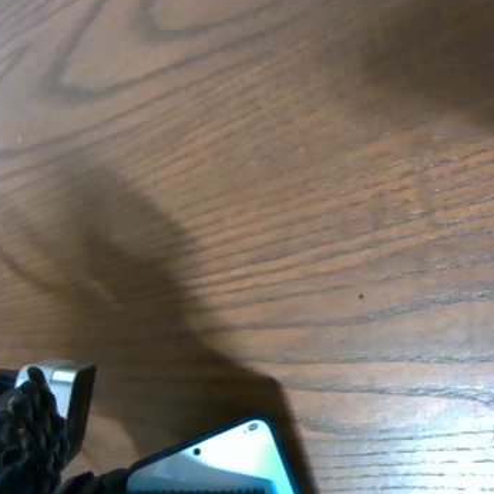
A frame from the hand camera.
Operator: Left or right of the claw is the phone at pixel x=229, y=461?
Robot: Left.
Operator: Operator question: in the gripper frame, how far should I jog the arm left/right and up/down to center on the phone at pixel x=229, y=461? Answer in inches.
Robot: 0.8 inches left, then 4.8 inches down.
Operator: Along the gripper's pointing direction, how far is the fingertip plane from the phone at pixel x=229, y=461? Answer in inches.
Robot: 3.5 inches.
